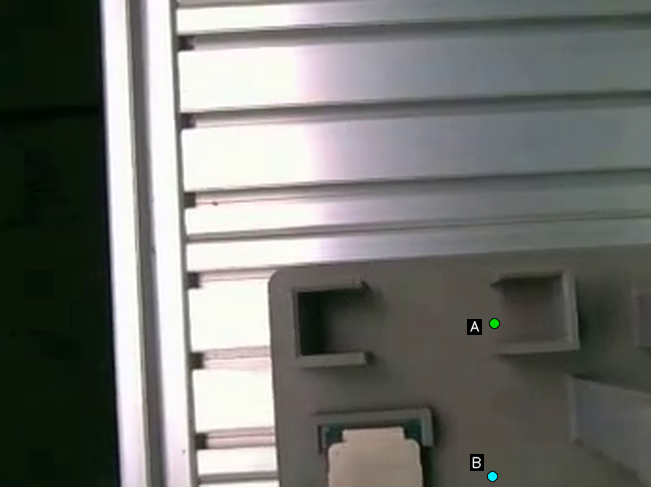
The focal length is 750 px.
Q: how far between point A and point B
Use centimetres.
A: Estimated: 7.5 cm.
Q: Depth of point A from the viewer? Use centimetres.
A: Approximately 35.5 cm.
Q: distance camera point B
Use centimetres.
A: Close to 34.6 cm.
